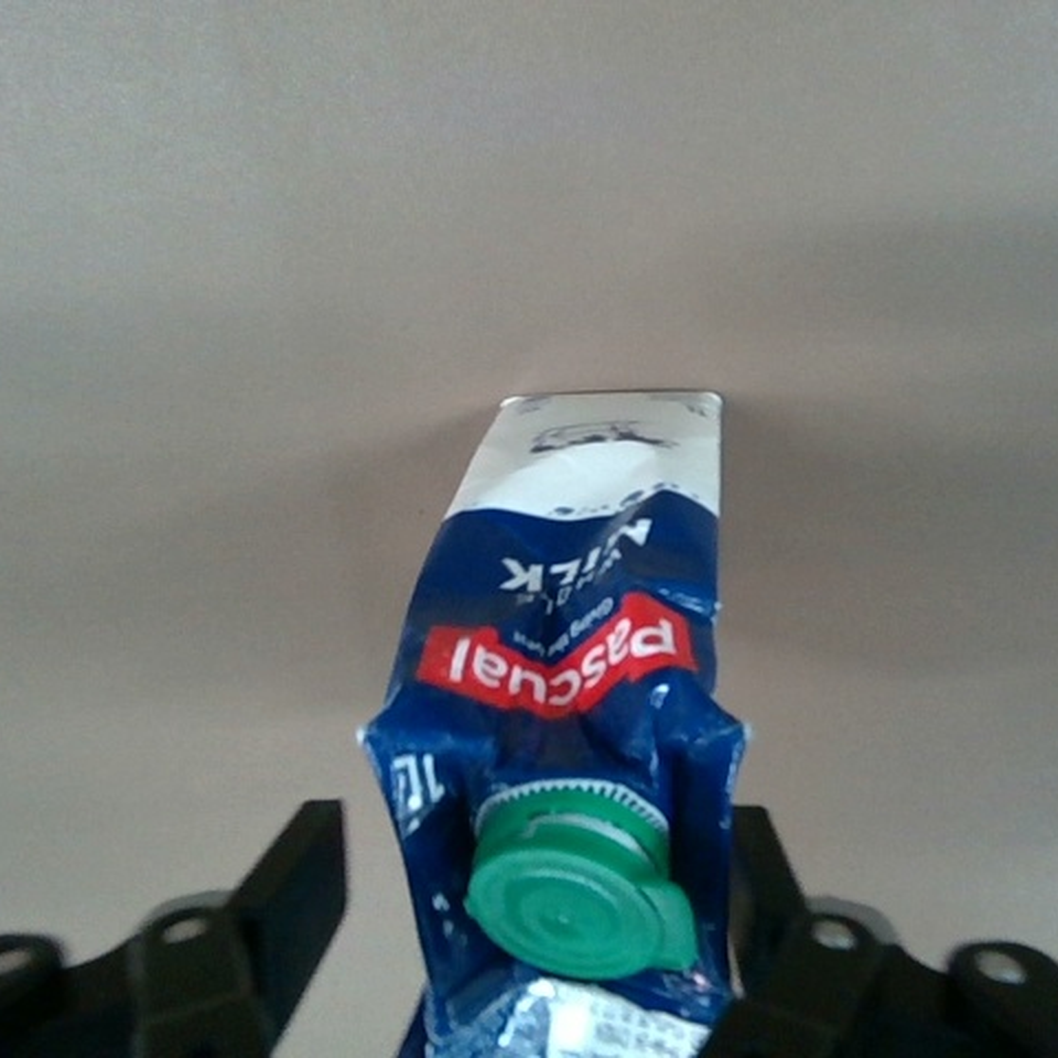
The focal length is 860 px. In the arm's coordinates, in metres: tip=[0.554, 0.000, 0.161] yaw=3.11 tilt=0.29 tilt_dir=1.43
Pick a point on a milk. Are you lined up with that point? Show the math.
Milk: pixel (583, 662)
Going straight down, the gripper lands at: (542, 842)
Error right in the image: about 0.008 m
Error up in the image: about 0.041 m
Image right, in the arm's axes = (cos(yaw), sin(yaw)) = (cos(3.11), sin(3.11)) = (-1.000, 0.032)
Image up, in the arm's axes = (-sin(yaw), cos(yaw)) = (-0.032, -1.000)
Move = error right * image right + error up * image up = 0.008 * (-1.000, 0.032) + 0.041 * (-0.032, -1.000) = (-0.009, -0.041) m
Goal = tip + move = (0.554, 0.000) + (-0.009, -0.041) = (0.545, -0.041) m
Length of the move = sqrt((-0.009)^2 + (-0.041)^2) = 0.042 m
Lined up (within 0.02 m)? 0.042 >= 0.02, so no
